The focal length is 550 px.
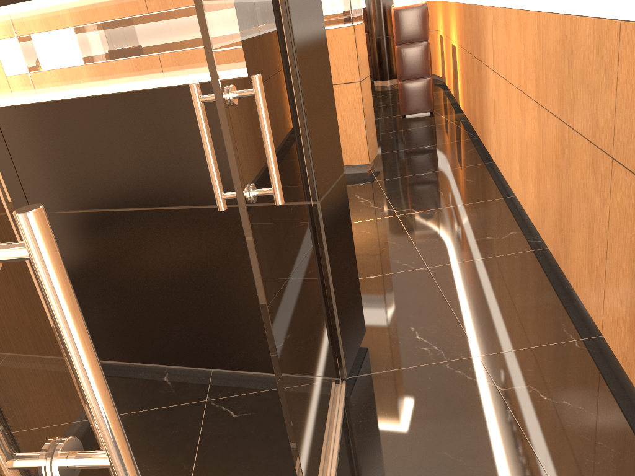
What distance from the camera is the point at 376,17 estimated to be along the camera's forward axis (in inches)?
419

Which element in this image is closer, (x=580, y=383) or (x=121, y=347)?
(x=580, y=383)

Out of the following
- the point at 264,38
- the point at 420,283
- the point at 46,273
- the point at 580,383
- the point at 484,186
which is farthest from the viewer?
the point at 484,186

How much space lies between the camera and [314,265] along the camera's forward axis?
215 centimetres

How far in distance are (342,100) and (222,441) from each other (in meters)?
3.86

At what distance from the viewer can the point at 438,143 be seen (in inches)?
252

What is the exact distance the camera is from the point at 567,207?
113 inches

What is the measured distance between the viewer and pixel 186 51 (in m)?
2.13

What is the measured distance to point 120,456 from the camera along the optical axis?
0.56 metres

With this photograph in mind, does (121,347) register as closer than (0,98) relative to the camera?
No

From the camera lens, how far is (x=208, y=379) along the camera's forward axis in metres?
2.81

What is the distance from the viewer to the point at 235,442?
92.9 inches

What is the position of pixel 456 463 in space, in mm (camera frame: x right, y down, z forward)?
(527, 853, 2082)

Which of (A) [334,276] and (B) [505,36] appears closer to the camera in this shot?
(A) [334,276]

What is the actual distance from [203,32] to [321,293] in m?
1.30

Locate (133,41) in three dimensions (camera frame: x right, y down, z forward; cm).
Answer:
(-73, -78, 218)

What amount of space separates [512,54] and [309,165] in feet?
8.02

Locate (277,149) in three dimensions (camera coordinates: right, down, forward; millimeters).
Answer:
(-124, -275, 1700)

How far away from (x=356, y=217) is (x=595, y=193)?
237 centimetres

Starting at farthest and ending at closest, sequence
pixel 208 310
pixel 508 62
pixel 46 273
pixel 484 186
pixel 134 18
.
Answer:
pixel 484 186, pixel 508 62, pixel 208 310, pixel 134 18, pixel 46 273

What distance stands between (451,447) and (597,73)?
1631 mm

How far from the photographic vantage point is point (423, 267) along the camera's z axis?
3.59 meters

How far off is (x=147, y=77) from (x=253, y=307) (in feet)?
3.60
